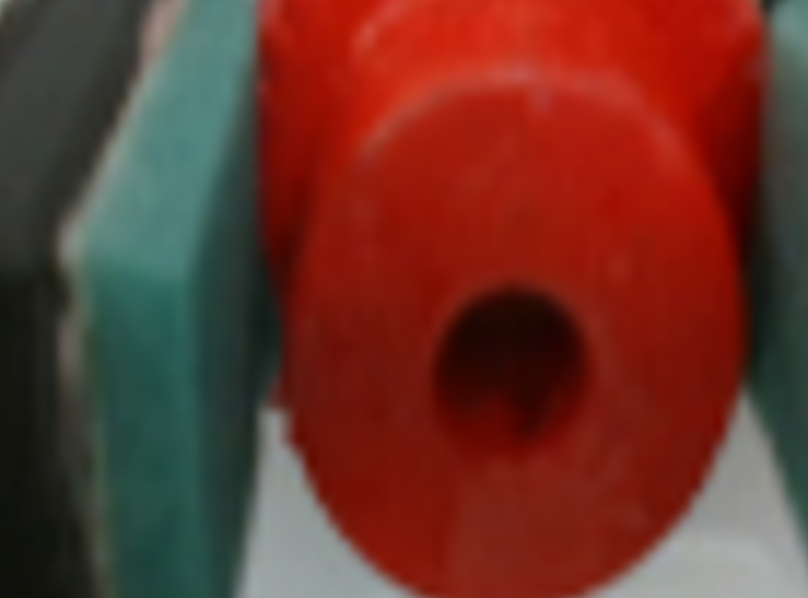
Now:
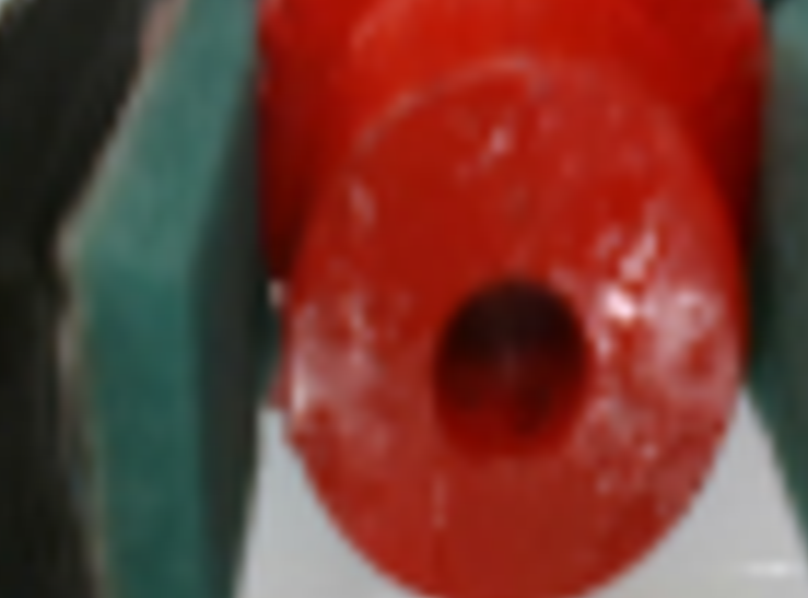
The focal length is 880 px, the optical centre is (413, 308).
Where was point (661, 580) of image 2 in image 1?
out of view
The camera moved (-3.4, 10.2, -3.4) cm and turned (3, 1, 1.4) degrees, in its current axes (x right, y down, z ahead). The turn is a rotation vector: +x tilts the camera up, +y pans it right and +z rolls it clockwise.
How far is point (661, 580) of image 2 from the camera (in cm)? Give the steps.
In image 1: out of view, so can't triangulate
Depth by eye ≈ 30.7 cm
